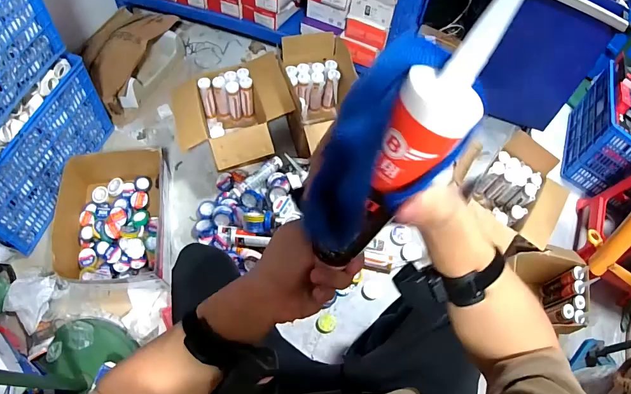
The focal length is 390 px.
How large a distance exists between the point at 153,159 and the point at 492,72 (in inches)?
52.30

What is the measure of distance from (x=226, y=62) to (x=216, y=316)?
5.353ft

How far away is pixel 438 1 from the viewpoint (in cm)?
196.0

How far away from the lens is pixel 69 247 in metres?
1.160

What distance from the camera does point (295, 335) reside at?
3.973 ft

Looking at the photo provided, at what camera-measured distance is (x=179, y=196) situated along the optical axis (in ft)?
4.613

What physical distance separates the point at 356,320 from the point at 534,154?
92.8 cm

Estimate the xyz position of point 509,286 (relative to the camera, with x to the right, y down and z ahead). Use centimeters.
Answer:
(19.6, 9.3, 35.6)

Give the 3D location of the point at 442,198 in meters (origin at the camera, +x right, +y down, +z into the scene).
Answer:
(0.090, 0.001, 0.269)

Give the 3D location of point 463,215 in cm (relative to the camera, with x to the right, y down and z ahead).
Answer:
(12.9, 1.7, 32.6)

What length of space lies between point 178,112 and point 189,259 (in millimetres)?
853

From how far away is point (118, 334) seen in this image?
1126mm

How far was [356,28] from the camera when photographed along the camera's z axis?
139.8 cm

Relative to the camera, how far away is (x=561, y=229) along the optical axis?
5.037ft

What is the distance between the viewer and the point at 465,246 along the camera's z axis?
1.106 feet

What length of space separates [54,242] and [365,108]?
4.139 ft

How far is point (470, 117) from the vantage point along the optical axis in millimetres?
209
